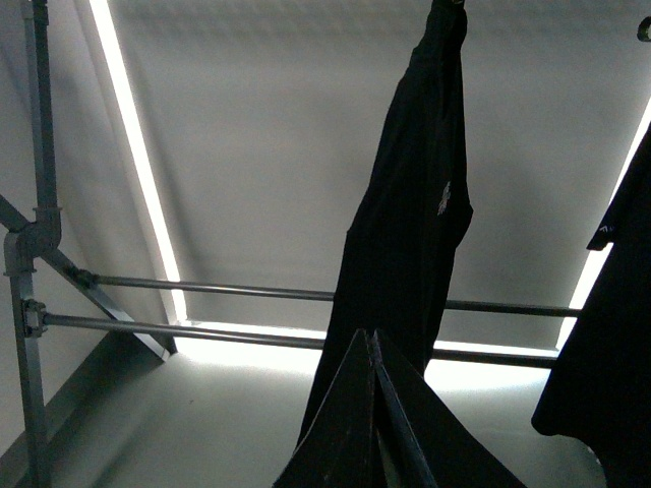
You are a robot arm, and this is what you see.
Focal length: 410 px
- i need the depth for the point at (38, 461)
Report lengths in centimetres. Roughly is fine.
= 103
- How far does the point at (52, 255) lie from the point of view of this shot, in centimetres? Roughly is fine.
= 99
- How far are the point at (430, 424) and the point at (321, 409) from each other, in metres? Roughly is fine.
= 0.02
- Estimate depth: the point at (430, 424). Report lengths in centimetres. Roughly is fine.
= 7
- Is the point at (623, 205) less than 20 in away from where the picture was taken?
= Nope
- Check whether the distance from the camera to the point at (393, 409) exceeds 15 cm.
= Nope
